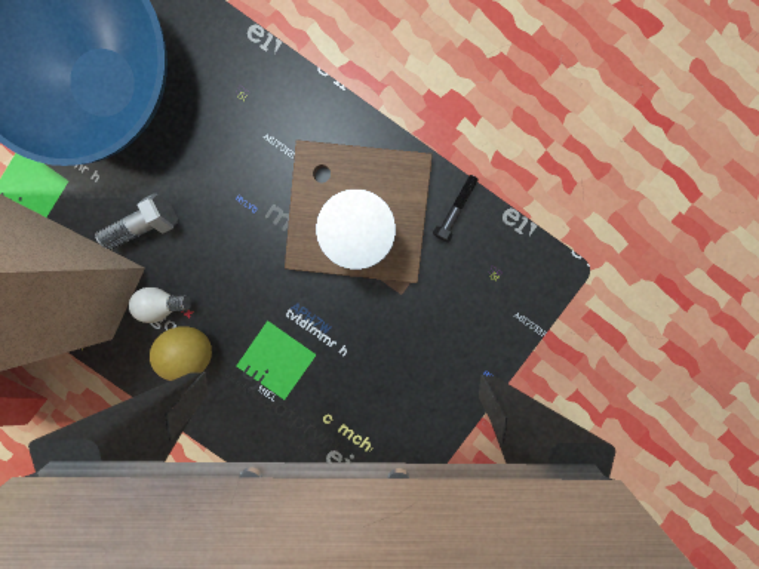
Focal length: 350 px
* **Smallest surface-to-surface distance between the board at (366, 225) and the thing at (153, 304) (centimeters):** 8
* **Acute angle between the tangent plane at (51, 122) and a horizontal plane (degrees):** 34
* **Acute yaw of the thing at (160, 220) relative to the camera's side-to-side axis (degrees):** 25
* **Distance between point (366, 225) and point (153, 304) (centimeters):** 17
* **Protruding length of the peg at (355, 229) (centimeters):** 5
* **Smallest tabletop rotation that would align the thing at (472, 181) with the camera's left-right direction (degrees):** 62
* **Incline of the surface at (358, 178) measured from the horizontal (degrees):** 0
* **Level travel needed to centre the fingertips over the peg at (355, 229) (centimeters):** 7
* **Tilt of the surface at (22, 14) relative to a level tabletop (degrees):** 40
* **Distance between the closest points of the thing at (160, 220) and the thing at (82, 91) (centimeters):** 3
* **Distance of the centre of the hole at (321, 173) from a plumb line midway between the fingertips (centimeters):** 12
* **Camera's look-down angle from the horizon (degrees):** 86
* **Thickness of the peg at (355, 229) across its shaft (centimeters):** 5
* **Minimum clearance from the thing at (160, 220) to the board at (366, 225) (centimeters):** 8
